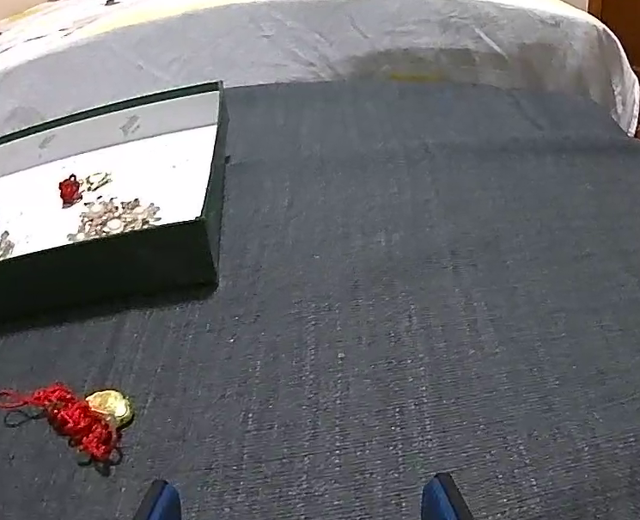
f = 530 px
(1) Give me the depth of the spot at (242, 74). Roughly is fine. Tell me briefly.
Solution: Estimated at 21 inches.
(2) Please report the distance between the lens and the spot at (15, 456). Roughly is fine. Tell me briefly.
Solution: 7 inches or so.
(3) Is the spot at (381, 428) nearer the camera than the spot at (140, 50), or is it the reverse? Answer in a sentence.
Solution: Pretty sure it's the spot at (381, 428).
